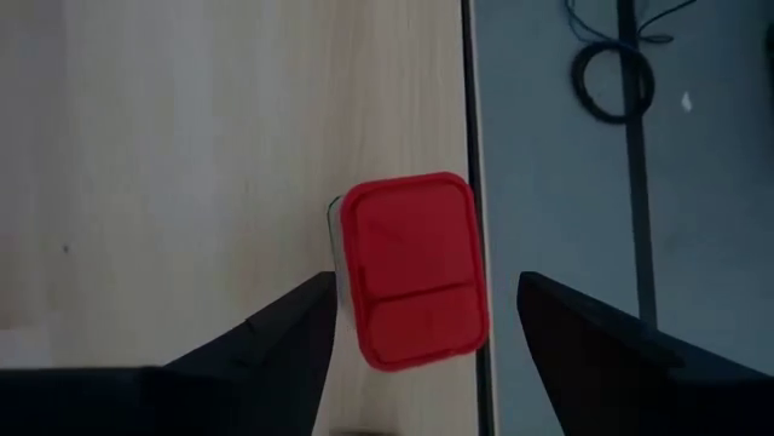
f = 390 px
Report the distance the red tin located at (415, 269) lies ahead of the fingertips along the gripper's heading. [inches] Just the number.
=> 1
